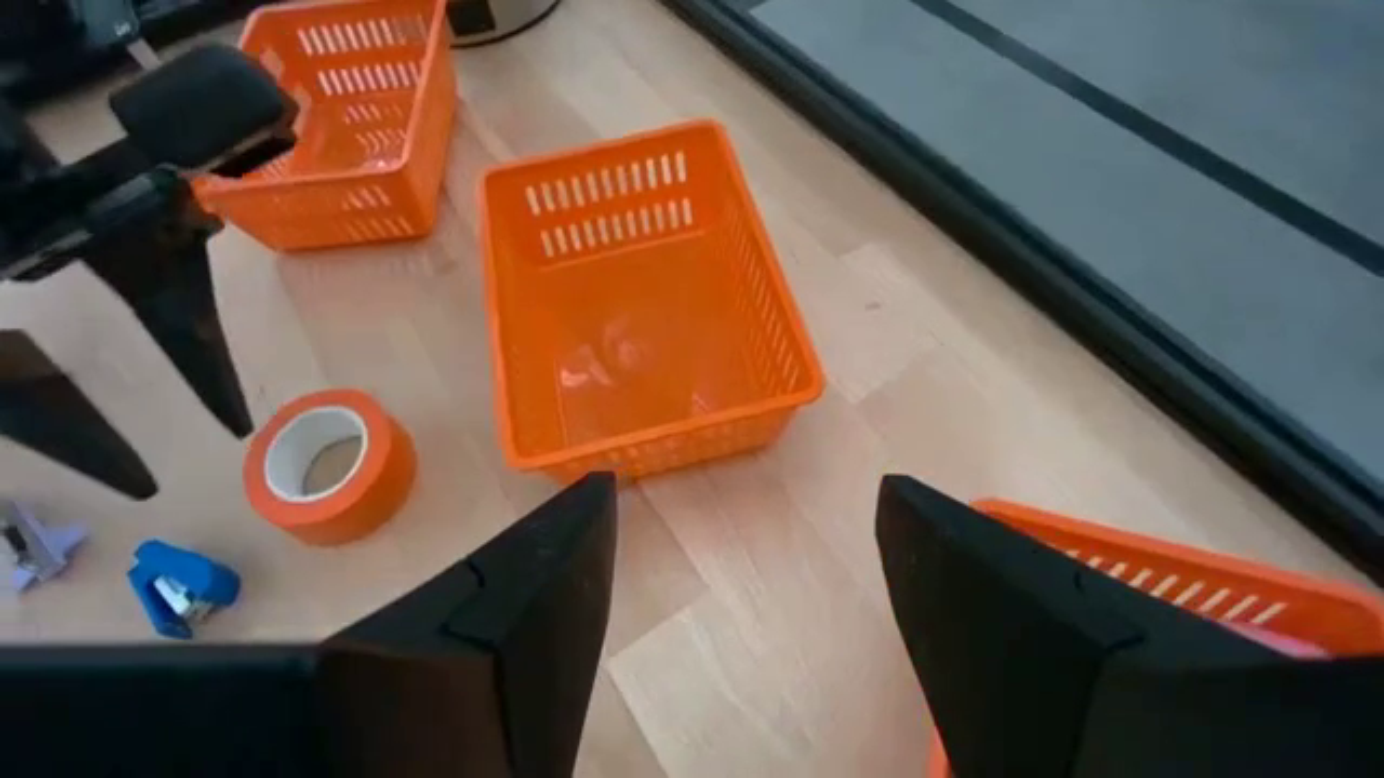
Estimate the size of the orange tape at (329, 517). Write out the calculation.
Actual span ≈ 6.5 cm
Edge pixels: (274, 414), (381, 521)
Span in pixels = √((381 - 274)² + (521 - 414)²) = 151 px
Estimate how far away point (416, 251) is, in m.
0.370
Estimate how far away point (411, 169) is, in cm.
33.2
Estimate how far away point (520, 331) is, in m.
0.292
